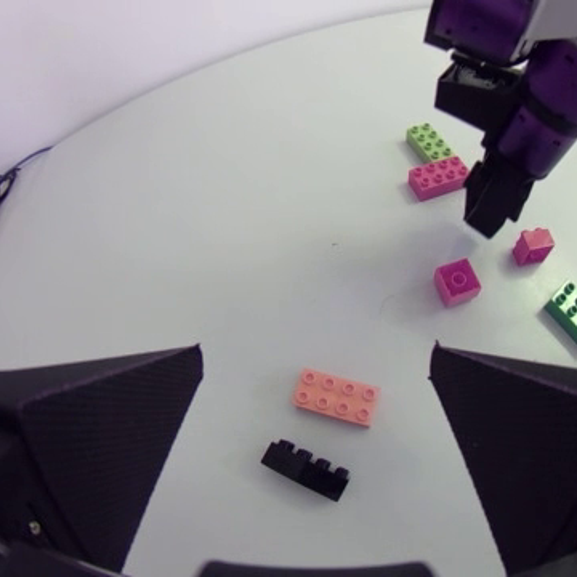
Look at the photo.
object length the orange brick at pixel (334, 398) = 6.3 cm
farther item, the black brick at pixel (306, 470) vs the orange brick at pixel (334, 398) = the orange brick
